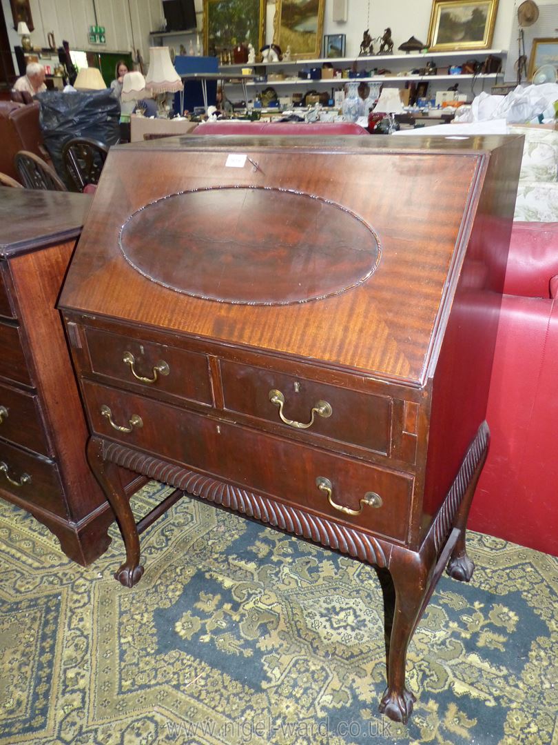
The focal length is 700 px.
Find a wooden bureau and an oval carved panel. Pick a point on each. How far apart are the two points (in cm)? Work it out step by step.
Wooden bureau: pixel (301, 342), depth ≈ 119.6 cm
Oval carved panel: pixel (251, 244), depth ≈ 129.3 cm
Gap across the image ≈ 20.4 cm
Depth gap = 129.3 − 119.6 = 9.7 cm
Total distance = √(gap across the image² + depth gap²) = √(20.4² + 9.7²) = 22.6 cm
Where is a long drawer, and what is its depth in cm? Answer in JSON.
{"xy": [255, 460], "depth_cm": 137.7}
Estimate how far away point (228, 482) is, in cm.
145.8
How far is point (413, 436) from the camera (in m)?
1.158
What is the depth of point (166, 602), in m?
1.789
